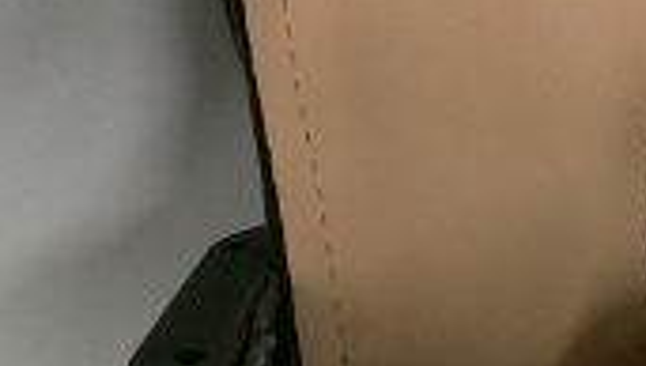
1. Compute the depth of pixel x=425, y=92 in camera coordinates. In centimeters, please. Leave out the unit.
8.1
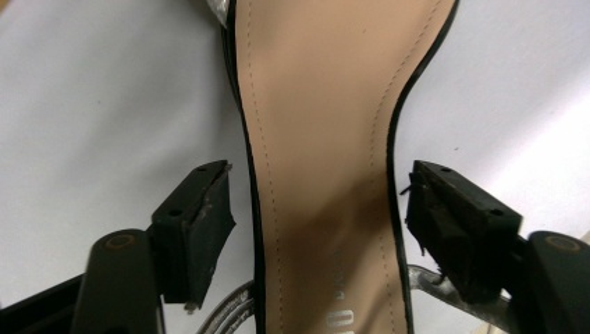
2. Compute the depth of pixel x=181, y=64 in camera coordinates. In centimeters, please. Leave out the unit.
11.8
